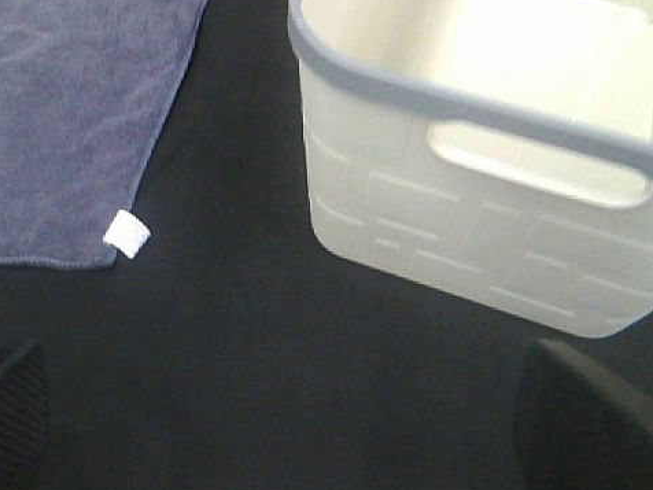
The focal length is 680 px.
Q: Where along the depth axis is the surface at x=398, y=260, counting from the camera?
A. 364.4cm
B. 43.0cm
C. 178.7cm
D. 87.6cm
A: B
Q: what's the gap in depth from the surface at x=24, y=176 to the surface at x=631, y=25
A. 16.4cm
B. 5.4cm
C. 9.4cm
D. 3.1cm
A: C
Q: The surface at x=283, y=341: more than 30cm from the lens or not?
A. Yes
B. No
A: A
Q: quick q: the surface at x=432, y=393 under 78cm from the cam?
A. Yes
B. No
A: A
Q: what is distance of the surface at x=50, y=95 to the camera
A. 51.5cm
B. 206.8cm
C. 103.2cm
A: A
Q: camera to the surface at x=434, y=408 distance pls
A. 41.8cm
B. 22.6cm
A: A
